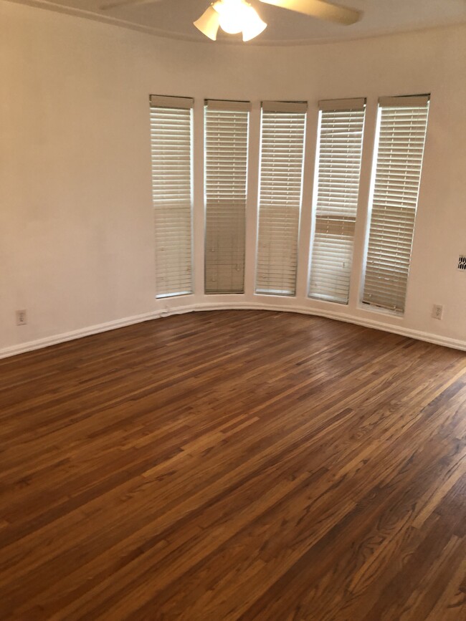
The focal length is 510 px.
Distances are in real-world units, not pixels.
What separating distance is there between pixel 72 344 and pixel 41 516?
229 cm

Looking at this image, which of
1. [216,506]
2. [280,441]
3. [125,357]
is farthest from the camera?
[125,357]

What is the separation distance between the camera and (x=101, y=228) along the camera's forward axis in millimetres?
4535

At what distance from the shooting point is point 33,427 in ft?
9.91

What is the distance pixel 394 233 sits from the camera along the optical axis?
4695mm

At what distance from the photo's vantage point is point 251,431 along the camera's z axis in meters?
3.03

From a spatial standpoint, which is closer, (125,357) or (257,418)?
(257,418)

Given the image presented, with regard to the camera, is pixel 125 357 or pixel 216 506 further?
pixel 125 357

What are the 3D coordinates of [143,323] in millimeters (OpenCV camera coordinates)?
(-885, 128, 5012)

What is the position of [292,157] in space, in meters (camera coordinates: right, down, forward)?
(0.59, -1.54, 5.08)

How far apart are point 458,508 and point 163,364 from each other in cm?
234

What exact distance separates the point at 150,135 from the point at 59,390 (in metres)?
2.51

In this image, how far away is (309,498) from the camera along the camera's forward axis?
2.44 m

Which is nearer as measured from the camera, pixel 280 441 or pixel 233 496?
pixel 233 496

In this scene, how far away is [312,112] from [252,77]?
2.20ft

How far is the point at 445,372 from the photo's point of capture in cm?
396

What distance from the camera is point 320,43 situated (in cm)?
468

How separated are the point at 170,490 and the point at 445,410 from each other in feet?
6.33

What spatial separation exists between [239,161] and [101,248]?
1669 millimetres

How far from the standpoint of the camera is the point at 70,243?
434 centimetres

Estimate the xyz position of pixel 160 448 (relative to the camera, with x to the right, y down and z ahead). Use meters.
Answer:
(-0.41, 0.77, 2.84)

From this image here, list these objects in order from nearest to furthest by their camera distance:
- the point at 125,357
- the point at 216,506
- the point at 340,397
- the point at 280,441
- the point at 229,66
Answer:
the point at 216,506, the point at 280,441, the point at 340,397, the point at 125,357, the point at 229,66

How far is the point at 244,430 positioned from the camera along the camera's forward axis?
10.00 ft
